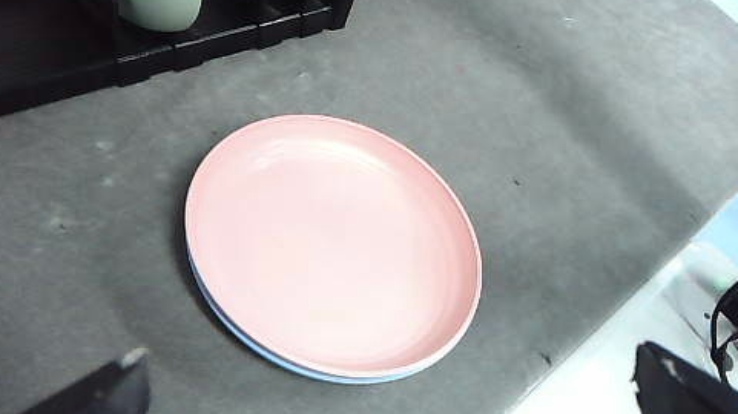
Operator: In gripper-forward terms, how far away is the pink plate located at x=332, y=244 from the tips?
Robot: About 334mm
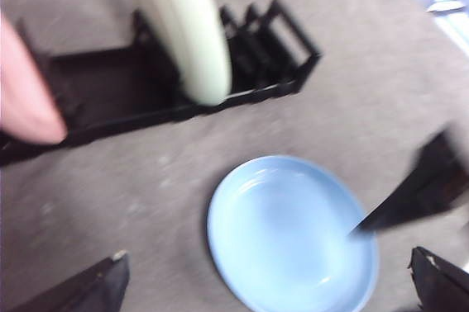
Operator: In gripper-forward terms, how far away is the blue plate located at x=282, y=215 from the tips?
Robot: About 294mm
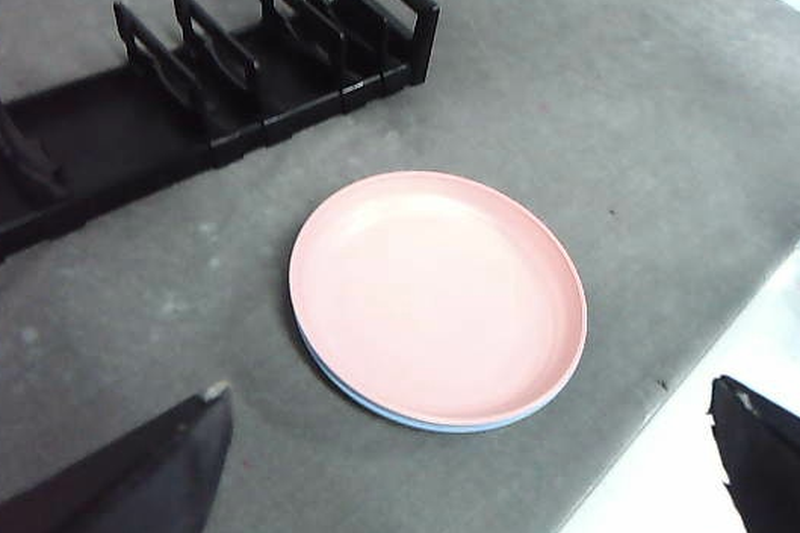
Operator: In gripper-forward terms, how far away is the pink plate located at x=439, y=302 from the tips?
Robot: About 328mm
